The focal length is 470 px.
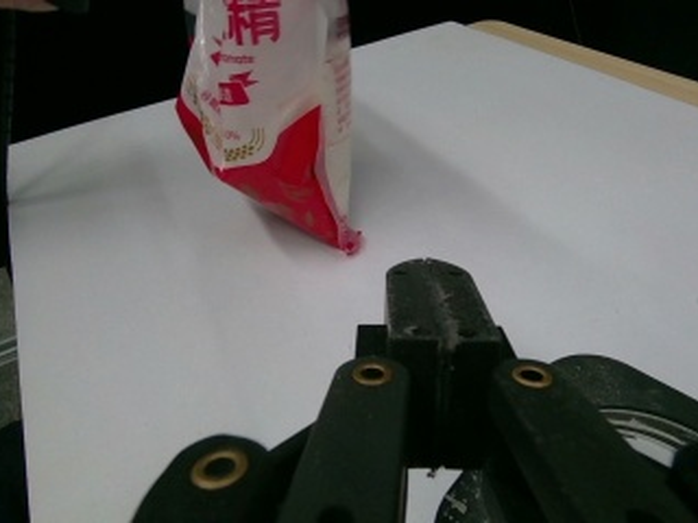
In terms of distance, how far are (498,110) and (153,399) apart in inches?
12.57

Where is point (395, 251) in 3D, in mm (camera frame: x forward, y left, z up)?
(271, -27, 6)

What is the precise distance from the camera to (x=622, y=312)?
219 mm

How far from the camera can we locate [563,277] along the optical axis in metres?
0.239

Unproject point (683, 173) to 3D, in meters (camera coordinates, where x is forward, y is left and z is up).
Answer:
(0.287, -0.213, 0.056)

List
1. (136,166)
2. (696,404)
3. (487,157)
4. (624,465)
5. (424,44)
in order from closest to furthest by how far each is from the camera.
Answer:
(624,465) < (696,404) < (487,157) < (136,166) < (424,44)

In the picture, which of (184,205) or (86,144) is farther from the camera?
(86,144)

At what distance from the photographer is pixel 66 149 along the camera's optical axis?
421 mm

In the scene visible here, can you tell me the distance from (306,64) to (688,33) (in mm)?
1507

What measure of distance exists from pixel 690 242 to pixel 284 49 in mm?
232

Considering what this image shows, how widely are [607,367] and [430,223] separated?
0.591 ft

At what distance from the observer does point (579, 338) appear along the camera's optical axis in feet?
0.696

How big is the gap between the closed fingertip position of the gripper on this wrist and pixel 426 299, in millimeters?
20

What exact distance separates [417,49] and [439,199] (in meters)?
0.264

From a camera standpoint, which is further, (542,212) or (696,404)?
(542,212)

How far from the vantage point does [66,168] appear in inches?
15.50

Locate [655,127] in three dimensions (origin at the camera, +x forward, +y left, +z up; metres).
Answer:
(0.329, -0.222, 0.097)

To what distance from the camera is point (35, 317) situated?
0.893ft

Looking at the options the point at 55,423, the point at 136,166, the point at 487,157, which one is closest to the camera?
the point at 55,423

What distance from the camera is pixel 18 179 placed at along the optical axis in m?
0.392

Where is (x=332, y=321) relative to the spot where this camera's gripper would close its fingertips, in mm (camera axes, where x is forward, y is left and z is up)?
(128, 23, -22)

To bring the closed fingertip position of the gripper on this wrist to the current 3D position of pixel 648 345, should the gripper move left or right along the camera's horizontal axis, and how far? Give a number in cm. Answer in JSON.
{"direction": "right", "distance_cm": 12.0}

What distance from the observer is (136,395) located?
225 millimetres

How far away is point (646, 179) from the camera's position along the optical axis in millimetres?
288

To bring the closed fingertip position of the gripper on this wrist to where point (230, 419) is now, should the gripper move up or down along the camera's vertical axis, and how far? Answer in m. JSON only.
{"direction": "down", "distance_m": 0.060}

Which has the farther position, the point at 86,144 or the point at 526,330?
the point at 86,144

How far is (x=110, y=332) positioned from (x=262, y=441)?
0.113m
